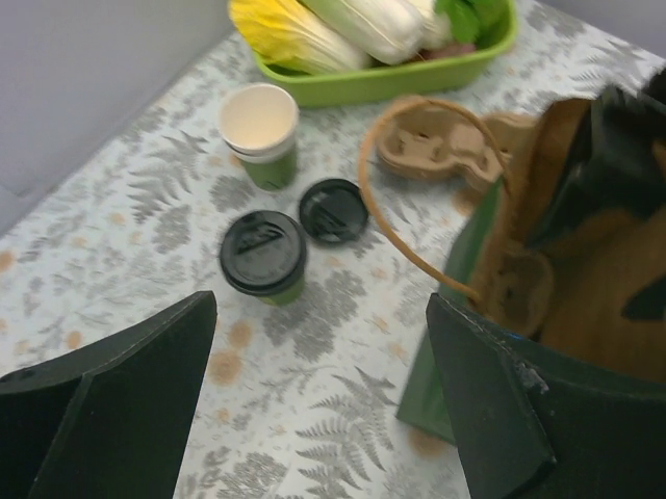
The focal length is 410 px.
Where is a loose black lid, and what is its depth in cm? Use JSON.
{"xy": [333, 211], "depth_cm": 52.8}
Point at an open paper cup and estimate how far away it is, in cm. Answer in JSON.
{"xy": [261, 129], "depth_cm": 44.5}
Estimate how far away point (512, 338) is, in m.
0.100
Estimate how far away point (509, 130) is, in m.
0.501
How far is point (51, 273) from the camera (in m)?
0.534
